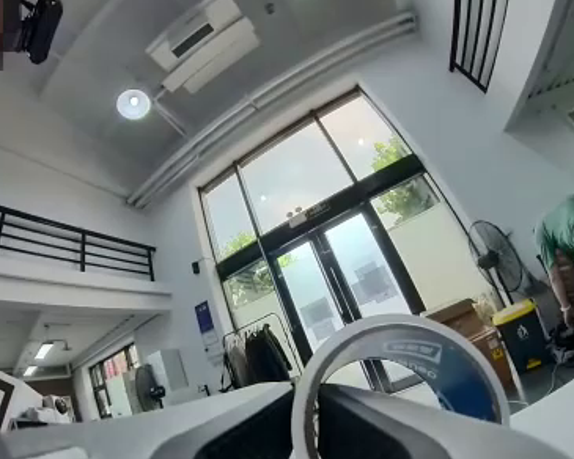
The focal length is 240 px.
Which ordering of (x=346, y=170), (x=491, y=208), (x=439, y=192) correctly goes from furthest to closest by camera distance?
(x=346, y=170)
(x=439, y=192)
(x=491, y=208)

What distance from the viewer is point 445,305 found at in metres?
1.984

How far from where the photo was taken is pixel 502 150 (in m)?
2.206

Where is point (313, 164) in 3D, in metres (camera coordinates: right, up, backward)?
(0.404, 1.021, -3.687)

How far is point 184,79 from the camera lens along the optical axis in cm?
340.5

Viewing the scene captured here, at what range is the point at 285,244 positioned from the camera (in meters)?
3.386

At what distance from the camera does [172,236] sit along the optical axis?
4223 millimetres

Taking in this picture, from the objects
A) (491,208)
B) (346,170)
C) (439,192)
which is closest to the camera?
(491,208)

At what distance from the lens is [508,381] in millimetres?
1205

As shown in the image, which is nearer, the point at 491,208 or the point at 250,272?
the point at 491,208

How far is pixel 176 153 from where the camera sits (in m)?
4.130

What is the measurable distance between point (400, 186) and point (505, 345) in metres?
2.244

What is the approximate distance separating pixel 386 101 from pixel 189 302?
13.956ft

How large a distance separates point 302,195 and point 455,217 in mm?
2120

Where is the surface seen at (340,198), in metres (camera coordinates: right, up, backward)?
(0.727, 0.432, -3.236)

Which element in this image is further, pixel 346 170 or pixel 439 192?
pixel 346 170

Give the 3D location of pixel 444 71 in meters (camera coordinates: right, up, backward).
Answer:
(2.221, 2.430, -2.838)

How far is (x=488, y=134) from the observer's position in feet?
7.661

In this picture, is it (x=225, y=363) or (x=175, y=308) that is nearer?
(x=225, y=363)

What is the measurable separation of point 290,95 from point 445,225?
10.327 ft

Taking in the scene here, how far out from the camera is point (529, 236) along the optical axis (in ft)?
6.008

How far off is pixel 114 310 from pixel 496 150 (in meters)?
5.585

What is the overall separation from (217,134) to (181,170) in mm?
976
